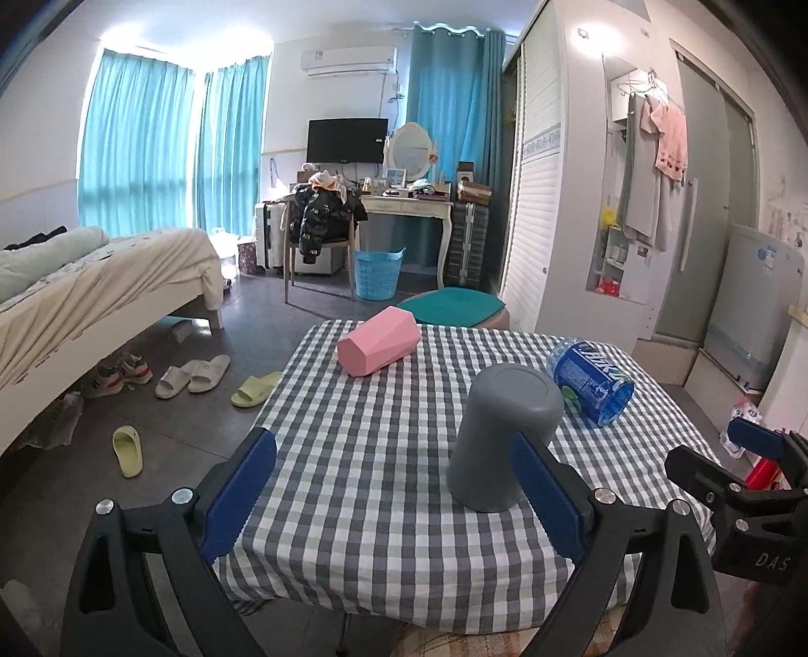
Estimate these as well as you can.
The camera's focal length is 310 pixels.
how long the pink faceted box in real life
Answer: Around 10.9 centimeters.
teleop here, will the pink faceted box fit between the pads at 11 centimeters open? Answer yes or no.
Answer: Yes.
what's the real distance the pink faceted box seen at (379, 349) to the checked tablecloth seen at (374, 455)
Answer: Around 13.3 centimeters.
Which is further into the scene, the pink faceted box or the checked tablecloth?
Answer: The pink faceted box.
